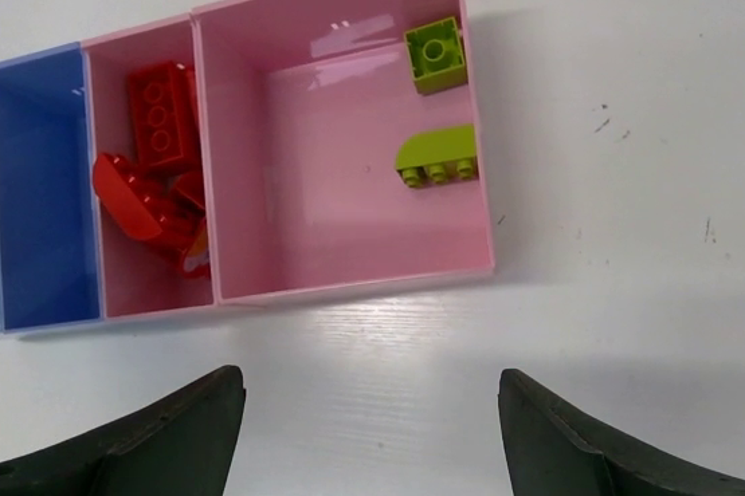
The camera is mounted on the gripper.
Prompt: Which way should the end effector shift to line up with the lime green brick @ (435, 47), left or right?
Response: Right.

Prompt: What advance is still needed to bring the fingertips level with the lime green brick @ (435, 47) in centimetres?
Response: 24.1 centimeters.

